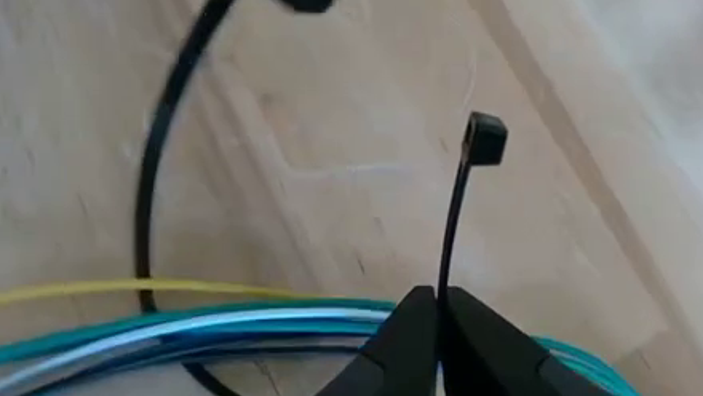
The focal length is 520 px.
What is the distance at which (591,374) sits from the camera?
145 mm

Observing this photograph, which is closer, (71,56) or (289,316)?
(289,316)

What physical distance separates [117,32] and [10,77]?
3.1cm

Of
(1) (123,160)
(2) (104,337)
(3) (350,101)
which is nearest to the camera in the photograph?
(2) (104,337)

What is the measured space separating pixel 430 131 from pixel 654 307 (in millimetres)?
93

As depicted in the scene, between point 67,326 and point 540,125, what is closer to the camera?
point 67,326

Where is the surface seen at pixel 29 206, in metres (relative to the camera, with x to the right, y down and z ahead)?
(-0.082, 0.002, 0.139)

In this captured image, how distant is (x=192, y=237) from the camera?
0.468 ft

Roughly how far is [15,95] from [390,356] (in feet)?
0.446

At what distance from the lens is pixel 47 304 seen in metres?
0.130

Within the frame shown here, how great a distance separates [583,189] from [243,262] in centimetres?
11.5

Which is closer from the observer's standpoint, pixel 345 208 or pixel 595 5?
pixel 345 208

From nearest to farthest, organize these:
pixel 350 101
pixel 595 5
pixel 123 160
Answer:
pixel 123 160
pixel 350 101
pixel 595 5

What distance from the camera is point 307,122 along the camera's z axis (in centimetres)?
16.2

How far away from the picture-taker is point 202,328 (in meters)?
0.131

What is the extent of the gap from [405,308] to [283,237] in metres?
0.067

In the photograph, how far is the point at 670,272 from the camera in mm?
164

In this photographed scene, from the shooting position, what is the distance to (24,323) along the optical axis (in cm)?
12.8

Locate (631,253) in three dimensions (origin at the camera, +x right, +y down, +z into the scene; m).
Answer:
(0.094, 0.018, 0.165)

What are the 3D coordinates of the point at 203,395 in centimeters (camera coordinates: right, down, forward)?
(-3.6, 4.9, 12.8)

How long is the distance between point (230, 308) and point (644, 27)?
0.196 meters

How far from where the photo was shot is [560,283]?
0.511 feet

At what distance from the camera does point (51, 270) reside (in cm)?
13.4
